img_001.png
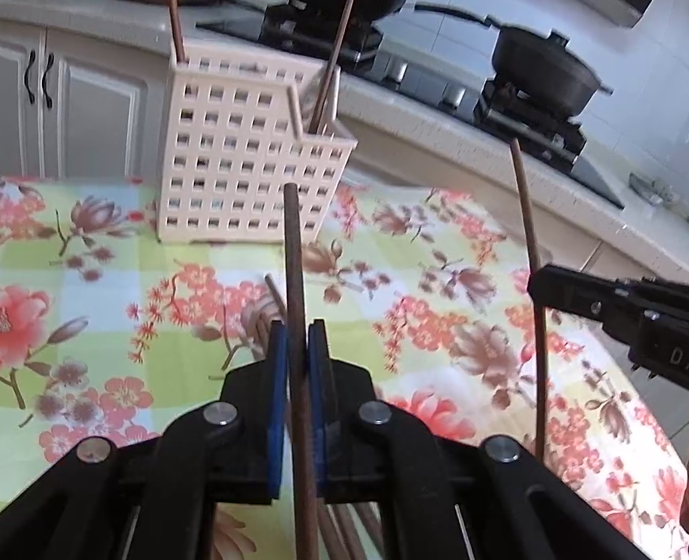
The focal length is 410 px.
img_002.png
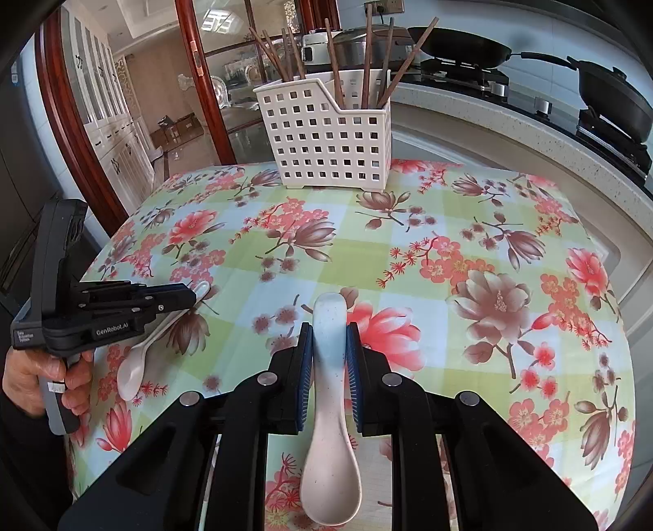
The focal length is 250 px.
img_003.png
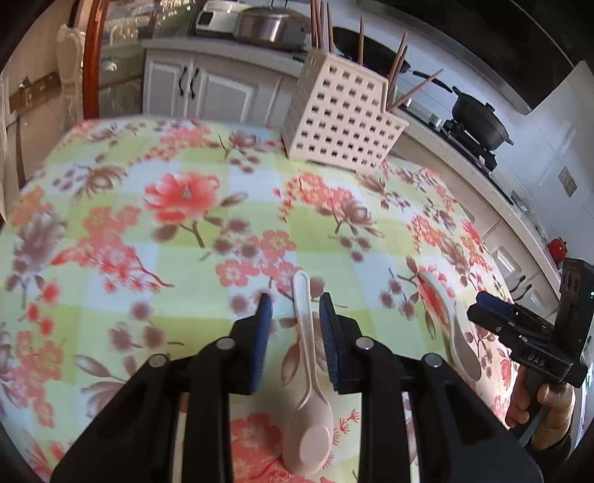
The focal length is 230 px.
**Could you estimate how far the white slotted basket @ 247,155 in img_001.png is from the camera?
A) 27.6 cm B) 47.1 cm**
A

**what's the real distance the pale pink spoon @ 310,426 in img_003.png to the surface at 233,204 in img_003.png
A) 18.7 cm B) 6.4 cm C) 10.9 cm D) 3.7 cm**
A

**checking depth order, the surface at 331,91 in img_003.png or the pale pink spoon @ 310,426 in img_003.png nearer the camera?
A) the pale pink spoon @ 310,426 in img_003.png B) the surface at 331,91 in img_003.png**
A

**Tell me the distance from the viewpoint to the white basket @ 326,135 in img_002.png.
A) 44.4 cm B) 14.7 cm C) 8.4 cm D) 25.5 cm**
D

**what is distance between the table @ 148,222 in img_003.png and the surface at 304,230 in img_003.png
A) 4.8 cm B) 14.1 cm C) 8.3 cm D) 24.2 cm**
B

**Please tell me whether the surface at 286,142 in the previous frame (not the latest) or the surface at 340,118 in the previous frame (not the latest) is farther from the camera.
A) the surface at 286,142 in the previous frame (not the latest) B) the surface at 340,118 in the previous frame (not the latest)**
A

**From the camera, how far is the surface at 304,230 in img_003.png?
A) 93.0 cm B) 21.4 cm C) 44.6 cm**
B

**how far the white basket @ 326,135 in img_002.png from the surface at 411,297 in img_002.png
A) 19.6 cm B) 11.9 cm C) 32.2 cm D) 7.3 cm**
A

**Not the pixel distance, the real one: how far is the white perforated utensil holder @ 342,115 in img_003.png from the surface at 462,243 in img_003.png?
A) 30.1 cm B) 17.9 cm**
A

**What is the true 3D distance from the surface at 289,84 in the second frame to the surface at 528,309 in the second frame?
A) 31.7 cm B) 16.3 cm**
A

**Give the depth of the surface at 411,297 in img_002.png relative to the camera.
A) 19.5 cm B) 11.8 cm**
A

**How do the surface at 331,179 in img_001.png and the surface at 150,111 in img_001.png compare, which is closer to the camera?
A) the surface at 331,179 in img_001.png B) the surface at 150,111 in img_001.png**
A

